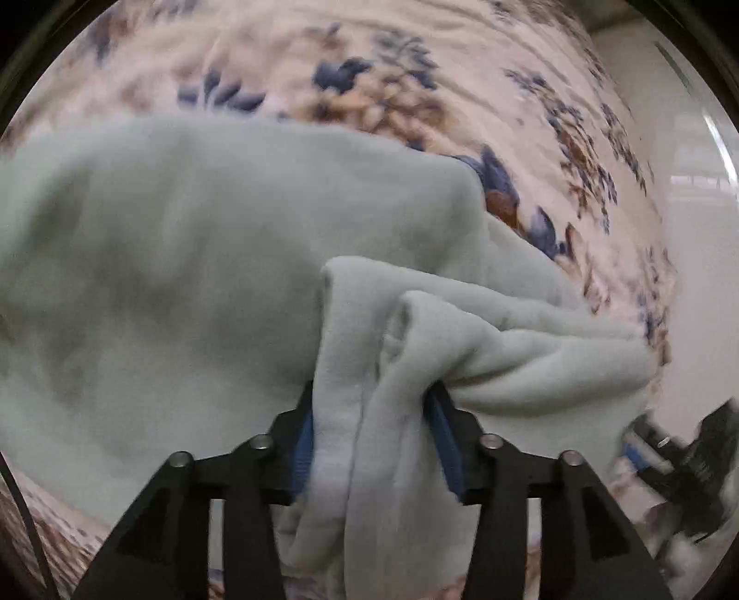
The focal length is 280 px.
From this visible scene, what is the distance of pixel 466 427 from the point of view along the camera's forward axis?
8.3 cm

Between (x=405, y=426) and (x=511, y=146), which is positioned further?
(x=511, y=146)

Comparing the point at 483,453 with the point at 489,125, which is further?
the point at 489,125

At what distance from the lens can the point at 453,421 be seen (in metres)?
0.086

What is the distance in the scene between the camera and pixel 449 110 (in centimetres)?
18.2

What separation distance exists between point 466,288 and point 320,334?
0.068 meters

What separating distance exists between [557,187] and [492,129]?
97 mm

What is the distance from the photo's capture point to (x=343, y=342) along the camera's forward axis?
4.13 inches

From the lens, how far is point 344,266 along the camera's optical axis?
10.5 cm

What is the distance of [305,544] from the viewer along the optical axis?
3.38 inches

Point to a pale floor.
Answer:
(693, 231)

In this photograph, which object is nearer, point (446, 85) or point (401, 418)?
point (401, 418)

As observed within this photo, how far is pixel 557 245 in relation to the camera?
0.220m

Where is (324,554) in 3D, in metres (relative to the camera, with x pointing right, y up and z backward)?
(-0.019, -0.102, -0.087)

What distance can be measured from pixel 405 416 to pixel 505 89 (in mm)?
332

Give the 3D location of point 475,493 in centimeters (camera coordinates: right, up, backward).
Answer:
(2.8, -4.8, -6.0)

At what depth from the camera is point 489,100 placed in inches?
7.86

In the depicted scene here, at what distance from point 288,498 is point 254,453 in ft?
0.053
